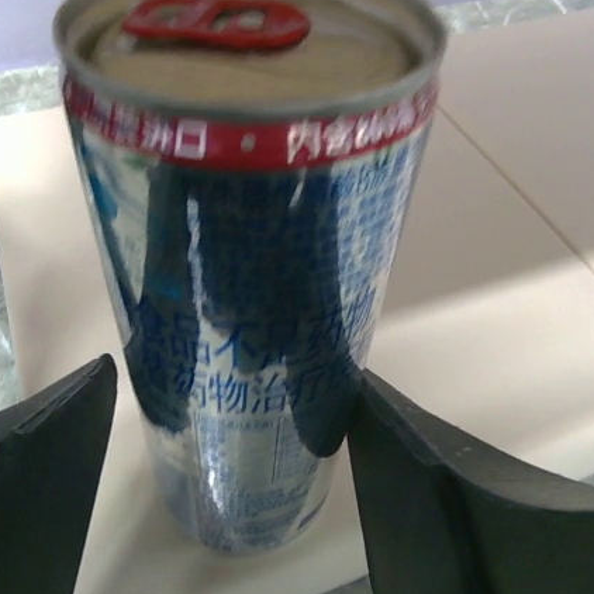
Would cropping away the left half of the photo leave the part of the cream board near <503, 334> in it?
Yes
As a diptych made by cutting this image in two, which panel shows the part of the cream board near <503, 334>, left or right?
Right
